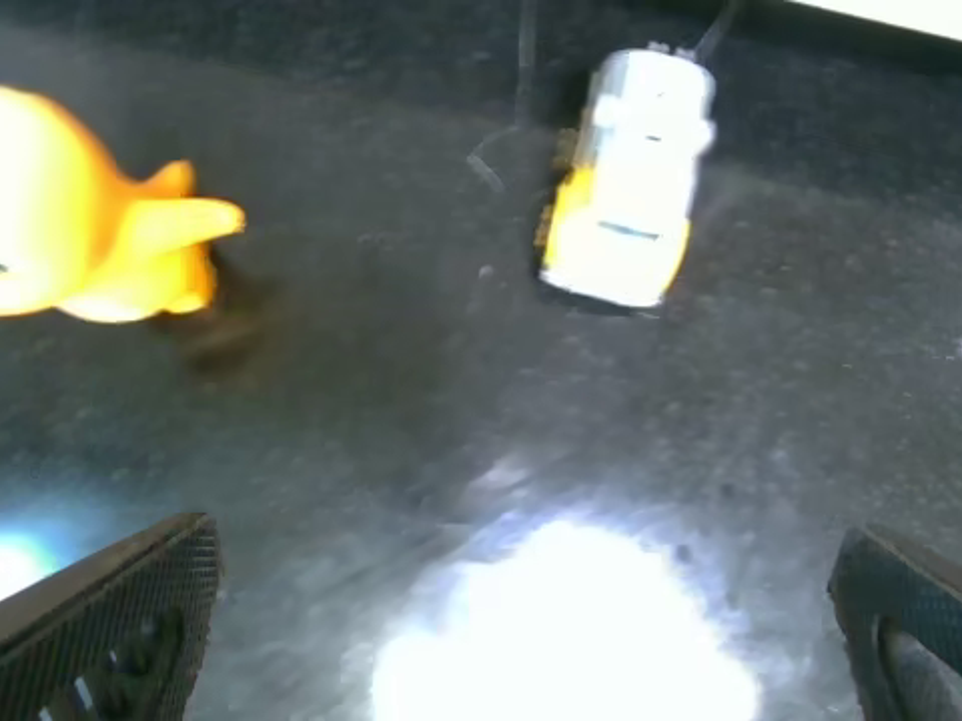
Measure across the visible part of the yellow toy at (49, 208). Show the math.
Physical size ~ 6.4 cm
Edge pixels: (44, 308), (55, 104)
Apparent size = sqrt((55 - 44)**2 + (308 - 104)**2) = 204 px
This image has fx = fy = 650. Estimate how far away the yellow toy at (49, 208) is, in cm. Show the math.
Distance = focal length * physical size / apparent size = 650 * 6.4 / 204 = 20.4 cm
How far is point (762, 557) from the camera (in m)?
0.321
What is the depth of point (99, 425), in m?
0.300
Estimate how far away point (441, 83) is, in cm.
34.6
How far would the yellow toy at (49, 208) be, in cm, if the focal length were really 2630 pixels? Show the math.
Distance = focal length * physical size / apparent size = 2630 * 6.4 / 204 = 82.5 cm
